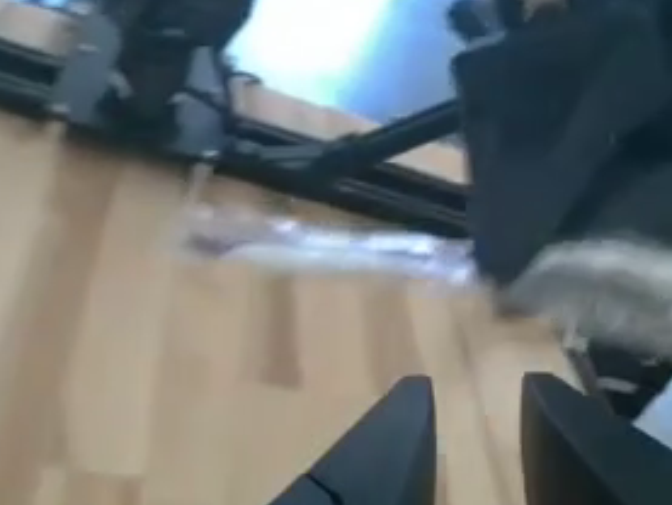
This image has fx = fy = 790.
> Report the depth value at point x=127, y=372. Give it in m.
0.447 m.
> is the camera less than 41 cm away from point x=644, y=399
No.
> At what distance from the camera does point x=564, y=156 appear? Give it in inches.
7.4 in.
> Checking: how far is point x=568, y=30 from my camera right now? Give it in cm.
19.8 cm.
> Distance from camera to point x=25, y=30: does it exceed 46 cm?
Yes.
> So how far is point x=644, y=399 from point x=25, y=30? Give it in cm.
69.2 cm.
